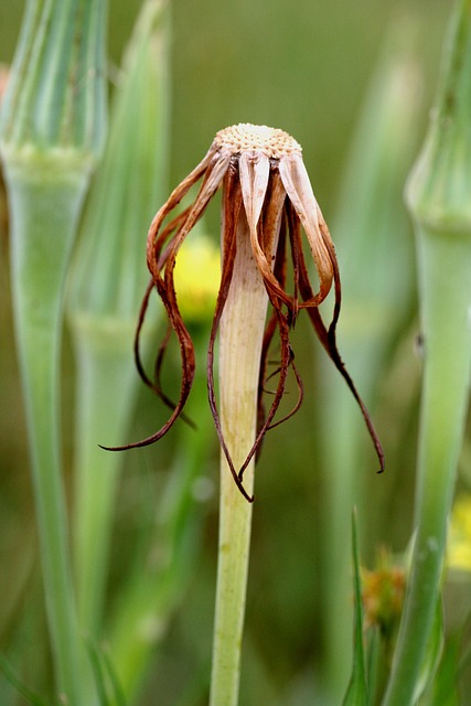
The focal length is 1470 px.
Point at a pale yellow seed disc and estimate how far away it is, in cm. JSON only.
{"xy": [257, 140], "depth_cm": 20.4}
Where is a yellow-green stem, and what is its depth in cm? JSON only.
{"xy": [241, 444], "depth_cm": 21.5}
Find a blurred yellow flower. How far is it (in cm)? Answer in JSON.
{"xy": [383, 594], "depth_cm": 26.9}
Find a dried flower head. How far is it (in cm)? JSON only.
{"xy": [274, 233], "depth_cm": 20.4}
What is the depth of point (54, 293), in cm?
27.0
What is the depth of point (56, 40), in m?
0.262
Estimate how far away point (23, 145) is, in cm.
26.7
